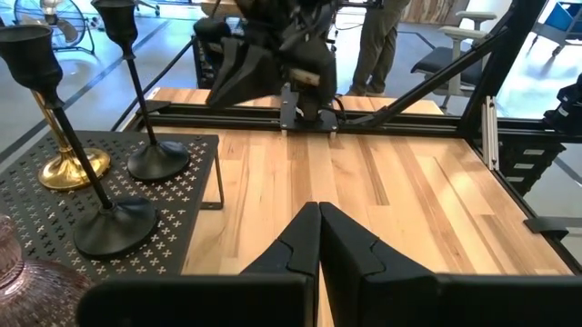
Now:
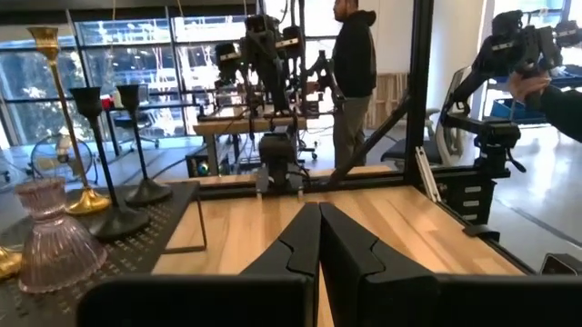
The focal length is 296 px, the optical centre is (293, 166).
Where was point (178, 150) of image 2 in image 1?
[182, 21]
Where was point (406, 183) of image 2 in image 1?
[459, 136]
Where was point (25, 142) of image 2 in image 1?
out of view
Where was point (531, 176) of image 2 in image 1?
hidden
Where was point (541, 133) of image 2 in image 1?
out of view
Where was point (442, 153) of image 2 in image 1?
hidden
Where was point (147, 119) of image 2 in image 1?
out of view
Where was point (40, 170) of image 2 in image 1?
hidden
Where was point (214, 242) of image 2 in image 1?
[232, 196]
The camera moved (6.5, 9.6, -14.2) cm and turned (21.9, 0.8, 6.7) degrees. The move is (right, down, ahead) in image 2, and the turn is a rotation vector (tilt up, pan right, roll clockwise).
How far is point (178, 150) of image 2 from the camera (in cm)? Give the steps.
Match in image 1: (182, 21)
Lens distortion: small
Without the rotation = (182, 21) rotated by (-21.9, -0.8, -6.7) degrees = (179, 156)
Parallax in y = 156 − 150 = 6 px, too small to triangulate
Depth ≈ 423.0 cm
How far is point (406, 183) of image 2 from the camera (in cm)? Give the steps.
Match in image 1: (459, 136)
Lens distortion: small
Without the rotation = (459, 136) rotated by (-21.9, -0.8, -6.7) degrees = (459, 231)
Parallax in x = 459 − 406 = 53 px
Pixels from centre = 459 − 293 = 166 px
Depth = (focal length × move right − pixels from centre × move ahead) / parallax = (296 × 6.5 − 166 × (-14.2)) / 53 = (1924 − (-2357.2)) / 53 = 4281.2 / 53 = 80.8 cm
